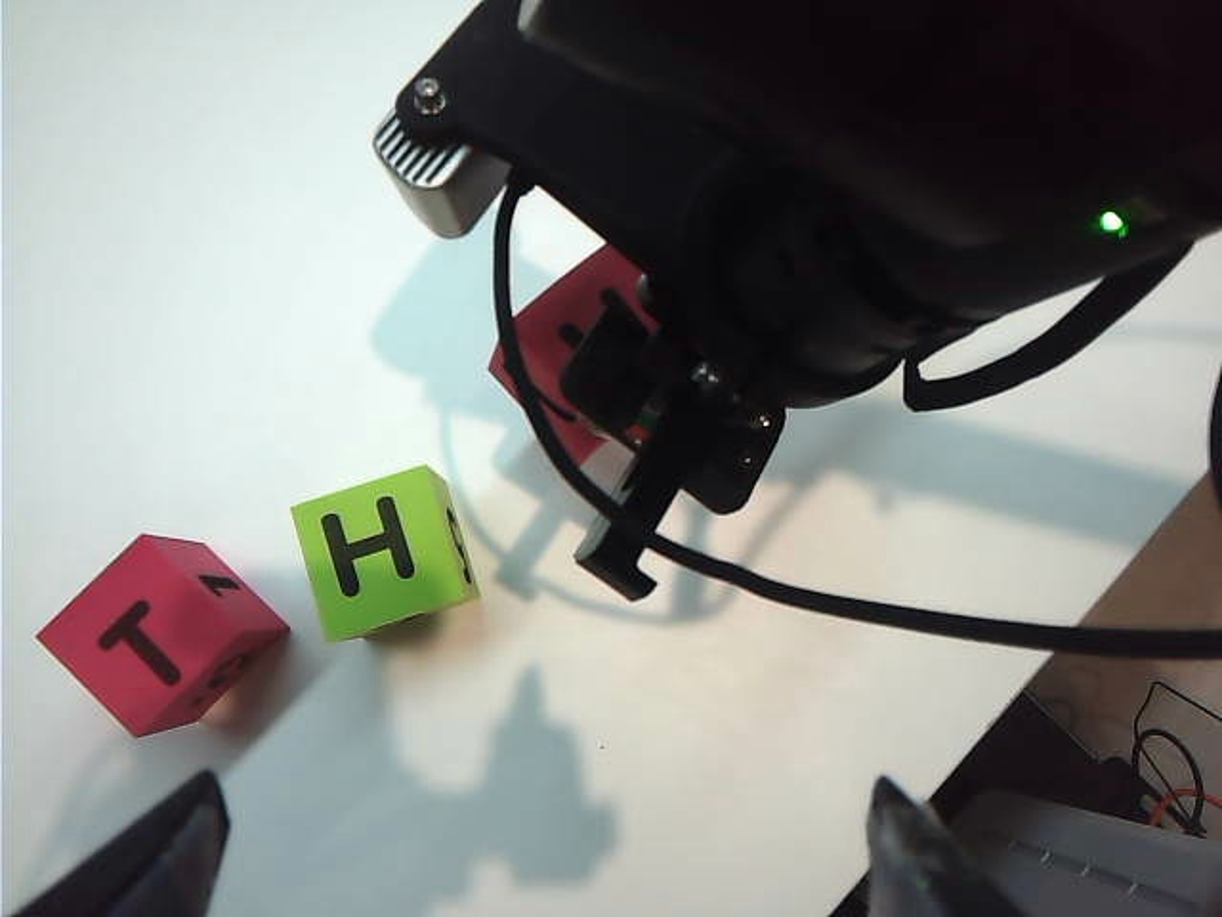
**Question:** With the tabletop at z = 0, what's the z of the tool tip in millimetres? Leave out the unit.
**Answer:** 266

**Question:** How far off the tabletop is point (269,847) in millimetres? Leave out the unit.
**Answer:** 0

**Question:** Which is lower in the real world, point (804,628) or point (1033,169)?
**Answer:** point (804,628)

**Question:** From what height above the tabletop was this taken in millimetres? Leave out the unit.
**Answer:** 367

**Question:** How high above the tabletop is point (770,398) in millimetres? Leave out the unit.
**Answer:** 165

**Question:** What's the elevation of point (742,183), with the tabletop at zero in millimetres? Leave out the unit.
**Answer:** 202

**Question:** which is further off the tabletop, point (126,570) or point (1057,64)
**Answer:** point (1057,64)

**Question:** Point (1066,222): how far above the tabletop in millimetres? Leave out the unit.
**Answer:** 256

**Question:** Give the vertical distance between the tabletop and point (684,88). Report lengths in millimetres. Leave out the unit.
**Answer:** 264

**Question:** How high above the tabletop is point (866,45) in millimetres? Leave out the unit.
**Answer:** 276

